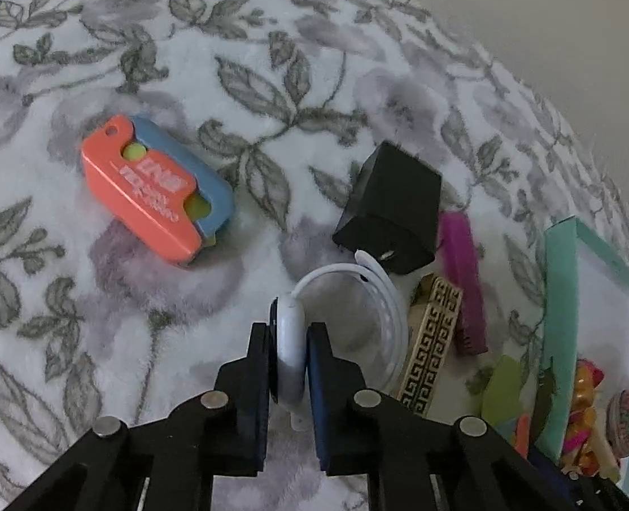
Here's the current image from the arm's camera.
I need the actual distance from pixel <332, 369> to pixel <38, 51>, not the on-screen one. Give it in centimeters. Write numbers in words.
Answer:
Twenty-three centimetres.
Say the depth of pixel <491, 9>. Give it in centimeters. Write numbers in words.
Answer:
Twenty-six centimetres.
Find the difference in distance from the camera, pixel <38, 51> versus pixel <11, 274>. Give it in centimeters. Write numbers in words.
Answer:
Three centimetres.
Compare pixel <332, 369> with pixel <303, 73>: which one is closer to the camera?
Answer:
Pixel <332, 369>.
